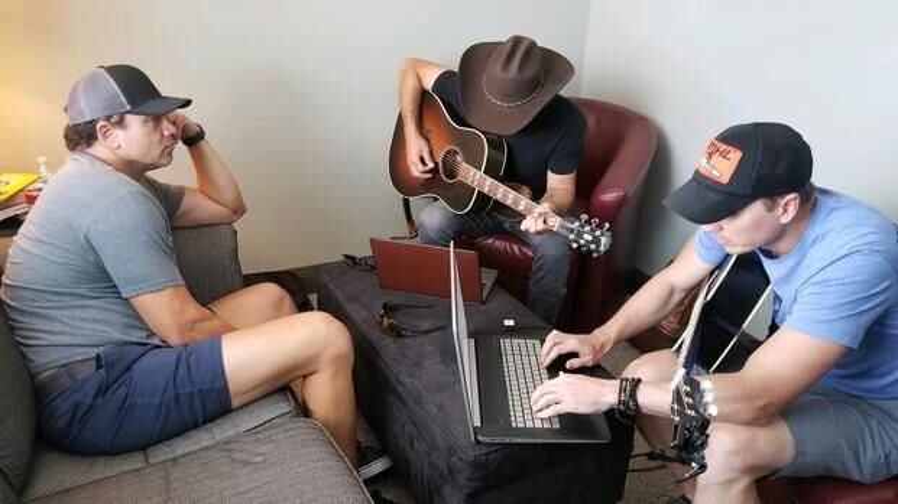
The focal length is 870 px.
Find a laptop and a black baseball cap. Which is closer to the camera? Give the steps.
Laptop: at (509, 384), depth ≈ 194.7 cm
Black baseball cap: at (743, 171), depth ≈ 166.8 cm
Comparison: 166.8 < 194.7
Closer: black baseball cap
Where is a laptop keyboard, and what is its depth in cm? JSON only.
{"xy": [524, 381], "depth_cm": 195.6}
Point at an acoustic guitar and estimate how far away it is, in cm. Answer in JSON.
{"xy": [710, 331], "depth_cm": 204.9}
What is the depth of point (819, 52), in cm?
241.0
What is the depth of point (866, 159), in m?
2.35
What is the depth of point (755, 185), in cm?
166.4
